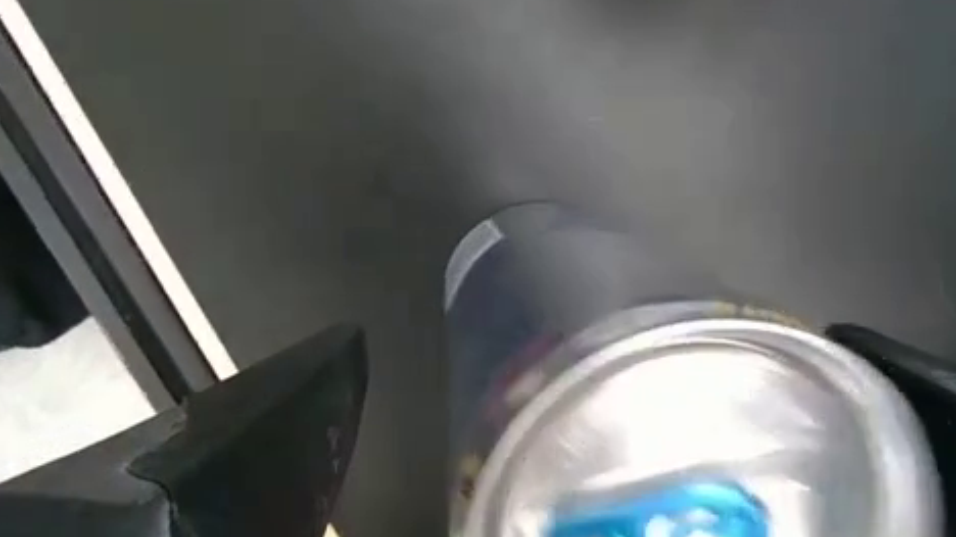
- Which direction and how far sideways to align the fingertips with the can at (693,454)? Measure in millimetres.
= right: 8
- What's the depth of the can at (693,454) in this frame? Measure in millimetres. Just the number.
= 77
